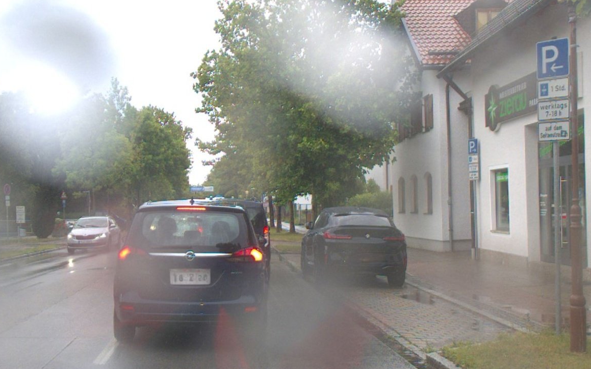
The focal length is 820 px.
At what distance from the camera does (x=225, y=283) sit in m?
8.90

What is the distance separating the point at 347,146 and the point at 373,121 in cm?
133

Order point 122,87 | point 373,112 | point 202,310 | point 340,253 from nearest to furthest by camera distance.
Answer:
point 202,310
point 340,253
point 373,112
point 122,87

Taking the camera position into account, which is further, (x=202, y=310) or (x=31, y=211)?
(x=31, y=211)

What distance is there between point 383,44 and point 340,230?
1550 cm

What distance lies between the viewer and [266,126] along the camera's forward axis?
30.4 metres

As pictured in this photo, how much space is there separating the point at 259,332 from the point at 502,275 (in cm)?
303

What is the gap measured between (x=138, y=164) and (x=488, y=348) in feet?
159

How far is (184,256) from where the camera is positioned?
887cm

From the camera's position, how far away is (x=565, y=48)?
9800 millimetres

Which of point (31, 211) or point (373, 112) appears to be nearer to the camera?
point (373, 112)

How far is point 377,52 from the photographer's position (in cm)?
3146

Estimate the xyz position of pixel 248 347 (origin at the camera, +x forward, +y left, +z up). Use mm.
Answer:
(8963, 519, -1698)

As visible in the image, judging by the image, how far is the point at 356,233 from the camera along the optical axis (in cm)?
1712

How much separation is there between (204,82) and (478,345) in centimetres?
2258

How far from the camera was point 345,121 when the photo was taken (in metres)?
28.6

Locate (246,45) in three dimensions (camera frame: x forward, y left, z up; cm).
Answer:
(2994, 180, 481)

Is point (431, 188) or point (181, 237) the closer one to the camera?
point (181, 237)

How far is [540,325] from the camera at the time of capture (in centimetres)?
969

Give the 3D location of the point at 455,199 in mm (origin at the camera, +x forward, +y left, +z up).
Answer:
(29062, -5524, -494)

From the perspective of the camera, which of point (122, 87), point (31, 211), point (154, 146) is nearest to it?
point (31, 211)

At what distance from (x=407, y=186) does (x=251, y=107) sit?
912 centimetres

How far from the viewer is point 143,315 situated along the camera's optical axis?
28.8 ft
